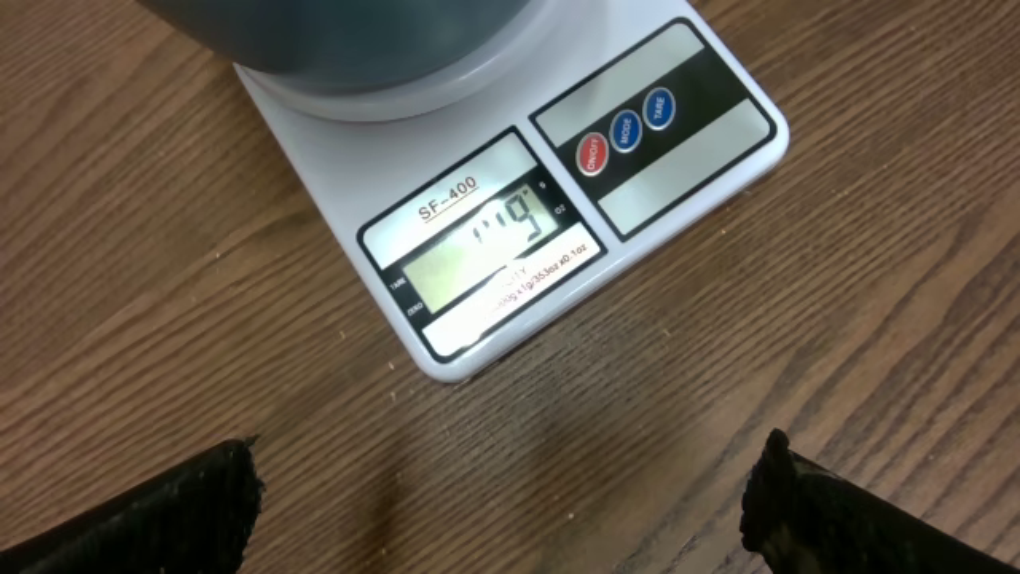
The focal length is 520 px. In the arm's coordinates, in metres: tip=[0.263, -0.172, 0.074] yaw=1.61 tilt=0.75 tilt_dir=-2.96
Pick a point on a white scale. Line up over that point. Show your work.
White scale: at (498, 198)
Going straight down, the gripper lands at: (539, 456)
Offset right in the image ≈ -0.013 m
Offset up in the image ≈ 0.086 m
Image right, in the arm's axes = (cos(yaw), sin(yaw)) = (cos(1.61), sin(1.61)) = (-0.039, 0.999)
Image up, in the arm's axes = (-sin(yaw), cos(yaw)) = (-0.999, -0.039)
Move = offset right * image right + offset up * image up = -0.013 * (-0.039, 0.999) + 0.086 * (-0.999, -0.039) = (-0.085, -0.016) m
Goal = tip + move = (0.263, -0.172) + (-0.085, -0.016) = (0.178, -0.188) m
Length of the move = sqrt((-0.085)^2 + (-0.016)^2) = 0.086 m
Lined up before the move (within 0.02 m)? 0.086 >= 0.02, so no
